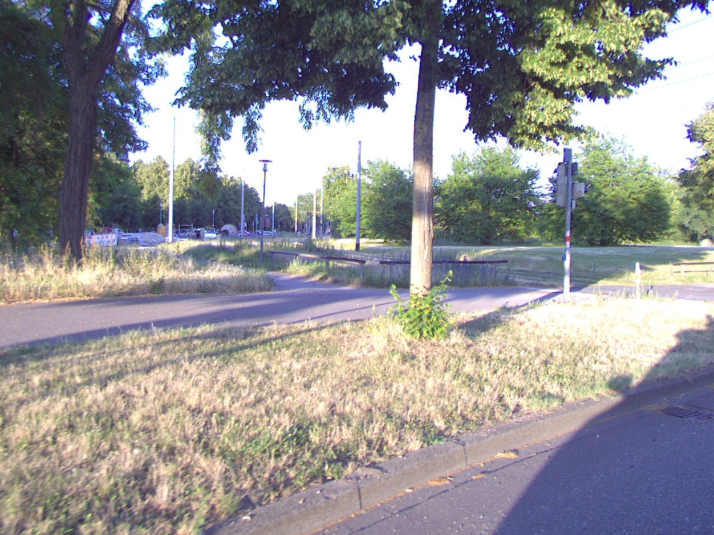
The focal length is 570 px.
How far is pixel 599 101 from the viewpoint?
8.97 m

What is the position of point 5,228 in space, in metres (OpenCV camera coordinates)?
(-12.07, -1.27, 18.26)

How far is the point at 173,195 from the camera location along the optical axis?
40.9m

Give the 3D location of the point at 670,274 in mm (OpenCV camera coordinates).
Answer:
(11762, 228, 22919)

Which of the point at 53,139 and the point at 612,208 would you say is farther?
the point at 612,208

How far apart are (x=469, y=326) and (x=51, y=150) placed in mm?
15321

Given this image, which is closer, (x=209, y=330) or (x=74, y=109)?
(x=209, y=330)

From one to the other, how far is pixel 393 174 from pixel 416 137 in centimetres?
4787

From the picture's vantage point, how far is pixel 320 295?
12.5m

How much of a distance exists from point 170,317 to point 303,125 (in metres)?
5.29

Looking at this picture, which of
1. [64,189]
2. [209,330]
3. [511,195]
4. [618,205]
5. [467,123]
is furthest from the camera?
[511,195]

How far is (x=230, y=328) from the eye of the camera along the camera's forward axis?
311 inches

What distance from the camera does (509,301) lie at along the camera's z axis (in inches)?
513

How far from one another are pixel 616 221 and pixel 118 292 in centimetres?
4612

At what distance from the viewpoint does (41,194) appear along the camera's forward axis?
20.9 m

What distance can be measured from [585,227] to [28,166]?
44.1 metres

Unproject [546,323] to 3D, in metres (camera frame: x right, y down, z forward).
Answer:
(3.01, 0.85, 9.55)

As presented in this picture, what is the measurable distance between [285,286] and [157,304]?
4.48 meters

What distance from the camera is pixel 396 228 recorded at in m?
55.1

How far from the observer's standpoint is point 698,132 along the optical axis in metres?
25.1

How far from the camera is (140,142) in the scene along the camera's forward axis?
70.6 ft

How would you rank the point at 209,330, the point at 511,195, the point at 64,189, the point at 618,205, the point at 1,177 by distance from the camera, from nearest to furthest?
1. the point at 209,330
2. the point at 64,189
3. the point at 1,177
4. the point at 618,205
5. the point at 511,195

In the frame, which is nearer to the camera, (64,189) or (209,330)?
(209,330)
